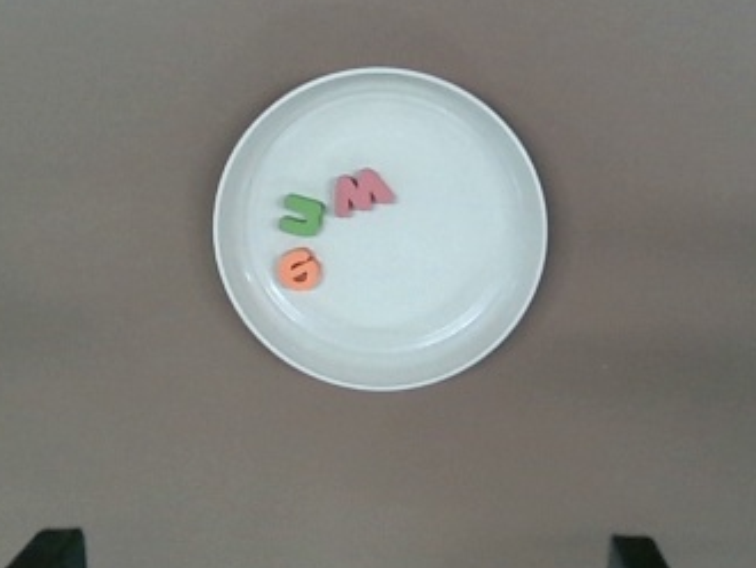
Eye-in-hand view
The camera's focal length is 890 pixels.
What's the distance to the plate from the camera position?
[a] 87.7in
[b] 21.8in
[c] 34.6in
[d] 55.1in
[b]
How much is the width of the plate?
[a] 7.8in
[b] 12.1in
[a]
